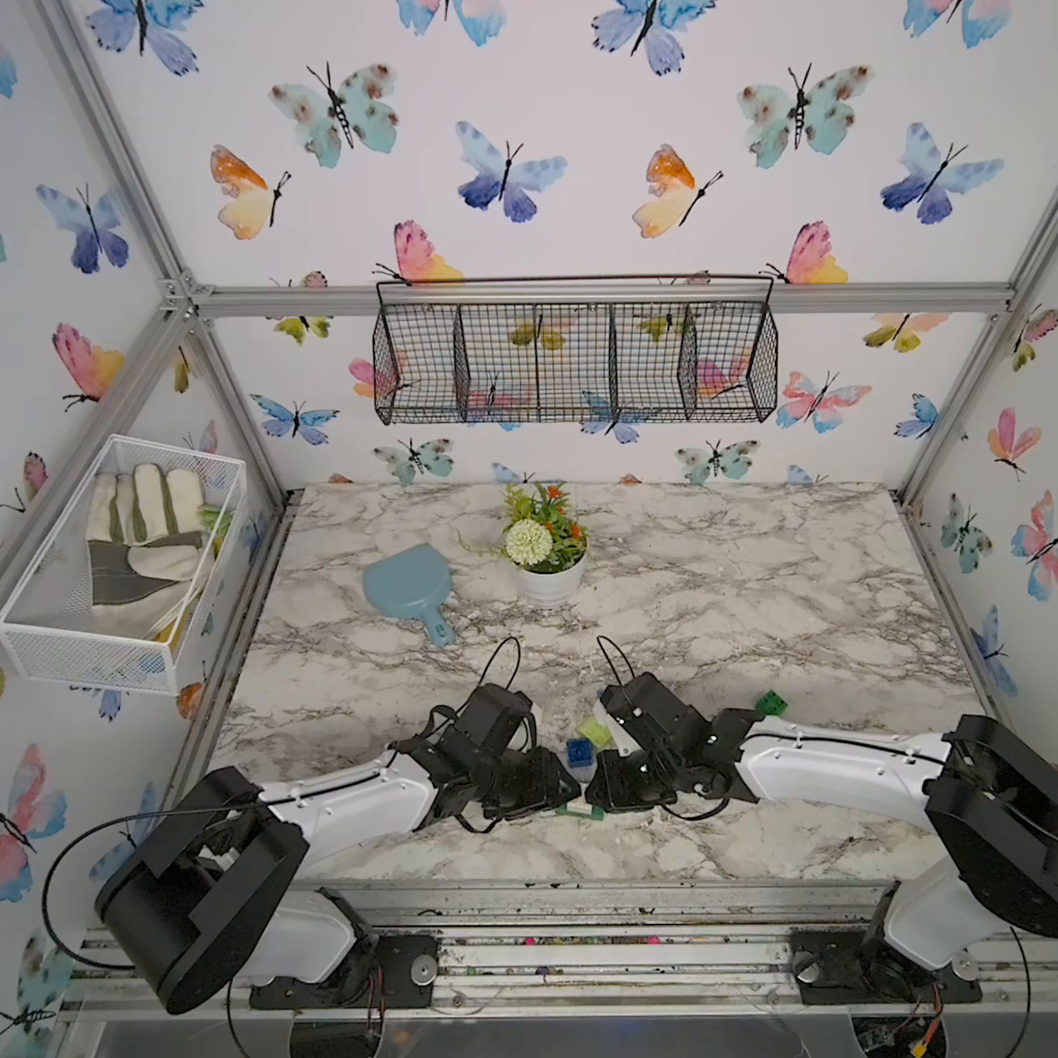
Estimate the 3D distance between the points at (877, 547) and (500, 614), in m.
0.667
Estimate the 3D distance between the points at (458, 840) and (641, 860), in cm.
23.3
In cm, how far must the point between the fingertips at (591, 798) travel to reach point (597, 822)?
4.3
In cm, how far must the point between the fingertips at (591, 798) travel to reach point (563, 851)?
7.4
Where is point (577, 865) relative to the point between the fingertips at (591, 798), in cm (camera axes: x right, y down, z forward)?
-1.8, 8.0, -1.2
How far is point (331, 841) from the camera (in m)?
0.510
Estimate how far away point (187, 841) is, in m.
0.447
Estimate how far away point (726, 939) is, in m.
0.787
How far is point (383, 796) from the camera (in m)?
0.562
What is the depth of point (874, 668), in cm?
101.0
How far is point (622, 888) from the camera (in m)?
0.839
